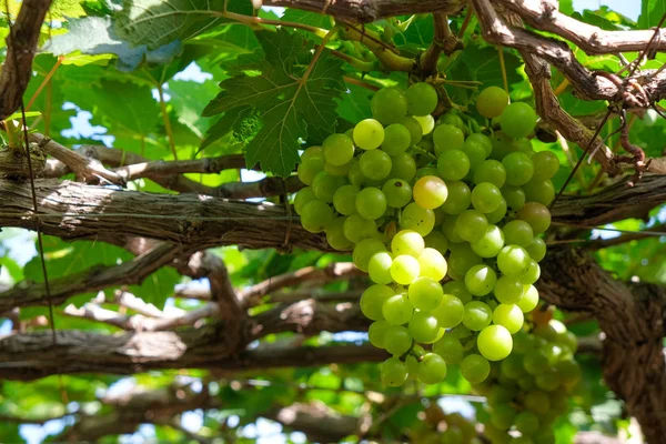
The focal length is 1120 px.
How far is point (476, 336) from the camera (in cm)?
71.0
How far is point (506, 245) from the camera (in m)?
0.72
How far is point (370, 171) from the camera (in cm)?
69.9
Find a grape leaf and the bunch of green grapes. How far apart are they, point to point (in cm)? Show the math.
Grape leaf: at (282, 100), depth ≈ 76.4 cm
Bunch of green grapes: at (436, 228), depth ≈ 73.3 cm
Difference across the image ≈ 13.4 cm
Depth difference = 76.4 − 73.3 = 3.1 cm
Straight-line distance = √(difference across the image² + depth difference²) = √(13.4² + 3.1²) = 13.8 cm
